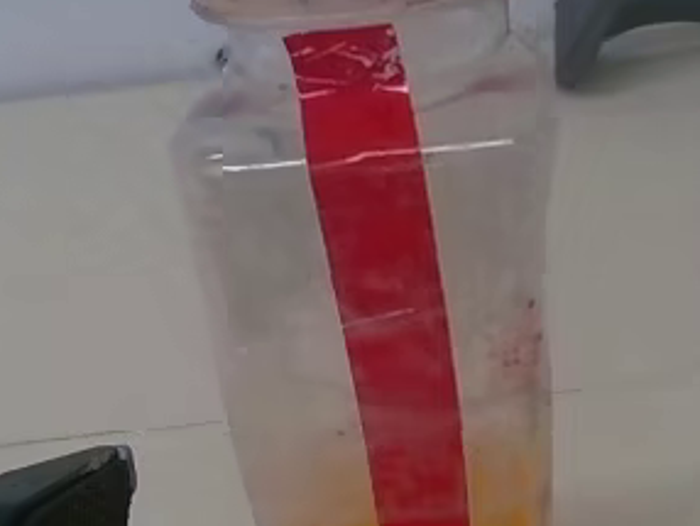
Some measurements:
<question>Give the 3D distance separating point x=427, y=434 and the bottle at x=390, y=419. Reply in plain English.</question>
<answer>The distance from point x=427, y=434 to the bottle at x=390, y=419 is 0.5 cm.</answer>
<question>Determine whether point x=334, y=338 is located at a distance greater than 16 cm from the camera. Yes or no?</question>
<answer>No</answer>
<question>Please tell me the depth of the bottle at x=390, y=419 as seen from the camera. Reply in plain English.</question>
<answer>Seen from the camera, the bottle at x=390, y=419 lies at a depth of 12.6 cm.</answer>
<question>From the camera, how far is point x=480, y=277? Reply in plain English.</question>
<answer>In this image, the depth of point x=480, y=277 is roughly 12.1 cm.</answer>
<question>How far do you reckon point x=414, y=519 is from point x=439, y=8? Reply in plain English.</question>
<answer>The direct distance between point x=414, y=519 and point x=439, y=8 works out to 6.7 cm.</answer>
<question>Distance of point x=439, y=8 from the lens? Reply in plain English.</question>
<answer>The depth of point x=439, y=8 is 11.2 cm.</answer>
